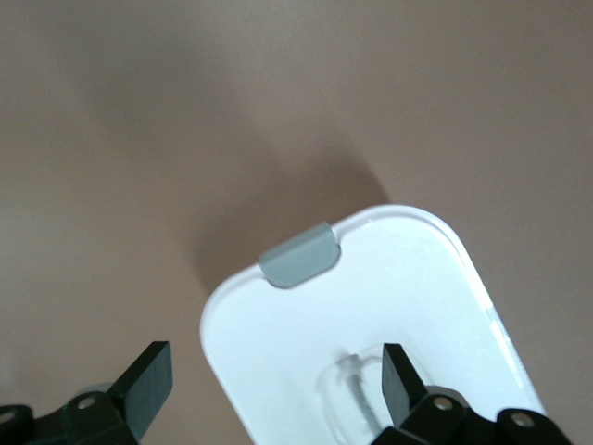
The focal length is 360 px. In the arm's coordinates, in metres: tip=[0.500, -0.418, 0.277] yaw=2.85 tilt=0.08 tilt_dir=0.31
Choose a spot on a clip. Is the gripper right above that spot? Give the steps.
Clip: pixel (296, 254)
Where the gripper would land: (297, 284)
Offset right in the image ≈ 0.000 m
Offset up in the image ≈ 0.024 m
Image right, in the arm's axes = (cos(yaw), sin(yaw)) = (cos(2.85), sin(2.85)) = (-0.958, 0.287)
Image up, in the arm's axes = (-sin(yaw), cos(yaw)) = (-0.287, -0.958)
Move = offset right × image right + offset up × image up = 0.000 × (-0.958, 0.287) + 0.024 × (-0.287, -0.958) = (-0.007, -0.023) m
New position = tip + move = (0.500, -0.418) + (-0.007, -0.023) = (0.493, -0.441) m
Distance to move = √((-0.007)² + (-0.023)²) = 0.024 m
Lined up (within 0.02 m)? 0.024 ≥ 0.02, so no
